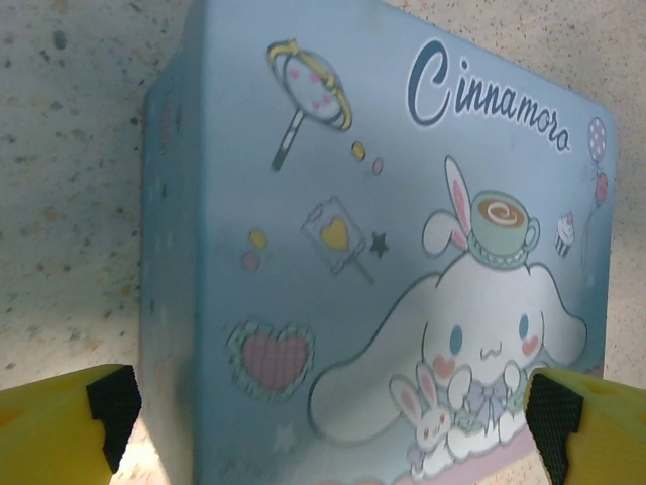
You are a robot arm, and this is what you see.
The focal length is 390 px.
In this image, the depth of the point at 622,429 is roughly 6 cm.
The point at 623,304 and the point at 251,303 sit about 41 cm from each other.
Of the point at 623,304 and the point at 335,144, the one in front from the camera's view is the point at 335,144.
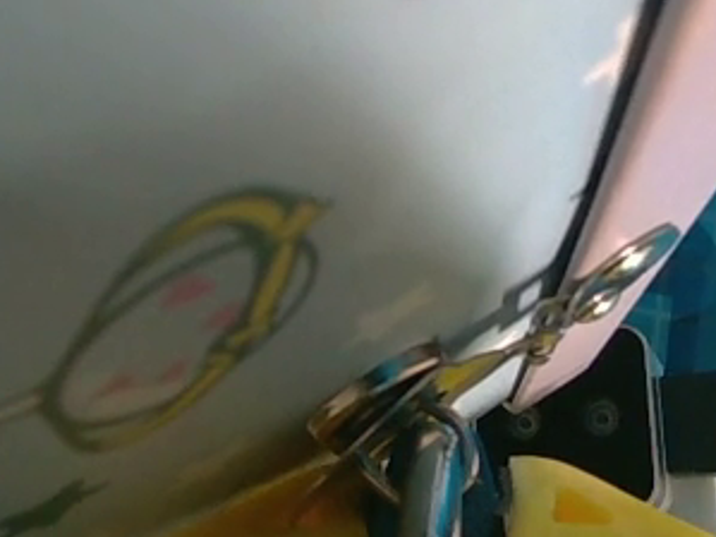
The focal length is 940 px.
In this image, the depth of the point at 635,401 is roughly 21 cm.
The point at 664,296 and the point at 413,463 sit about 63 cm from each other.
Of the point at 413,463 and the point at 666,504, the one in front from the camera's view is the point at 413,463.
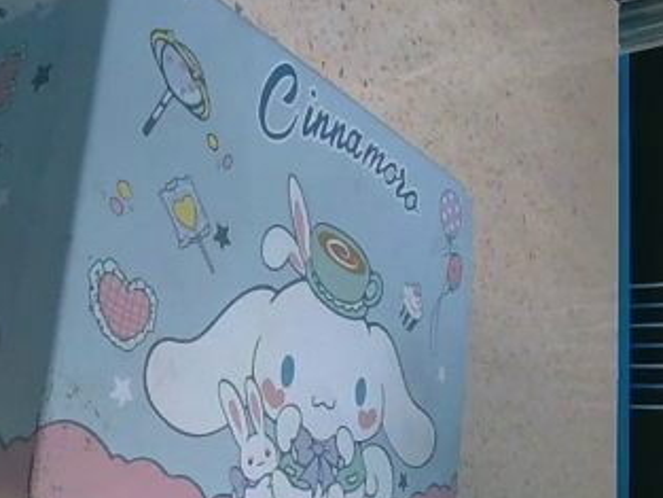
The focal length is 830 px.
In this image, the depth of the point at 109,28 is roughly 17 cm.
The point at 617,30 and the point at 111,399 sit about 72 cm from each other.
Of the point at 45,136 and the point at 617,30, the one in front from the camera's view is the point at 45,136.
